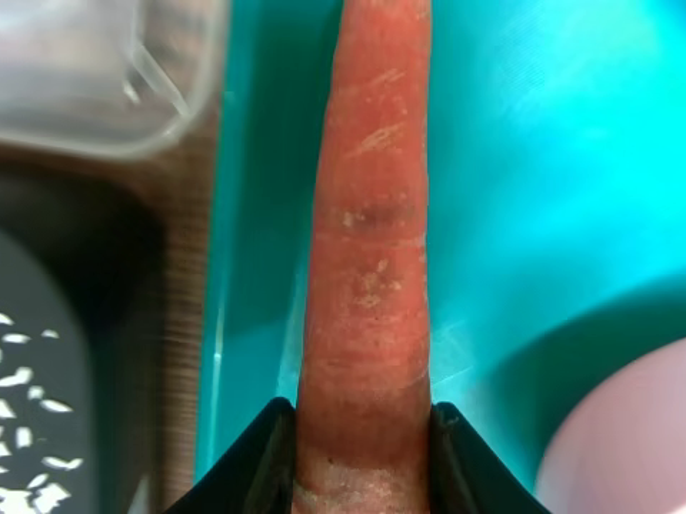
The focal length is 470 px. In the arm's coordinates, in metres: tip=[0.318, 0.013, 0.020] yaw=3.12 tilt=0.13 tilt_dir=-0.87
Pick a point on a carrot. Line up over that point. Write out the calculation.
Carrot: pixel (363, 391)
Spot straight below the gripper: (358, 422)
Error right in the image ≈ 0.002 m
Error up in the image ≈ 0.017 m
Image right, in the arm's axes = (cos(yaw), sin(yaw)) = (cos(3.12), sin(3.12)) = (-1.000, 0.022)
Image up, in the arm's axes = (-sin(yaw), cos(yaw)) = (-0.022, -1.000)
Move = error right · image right + error up · image up = 0.002 · (-1.000, 0.022) + 0.017 · (-0.022, -1.000) = (-0.002, -0.017) m
Target = tip + move = (0.318, 0.013) + (-0.002, -0.017) = (0.316, -0.004) m
Length of the move = √((-0.002)² + (-0.017)²) = 0.017 m
Already lined up (within 0.02 m)? 0.017 < 0.02, so yes
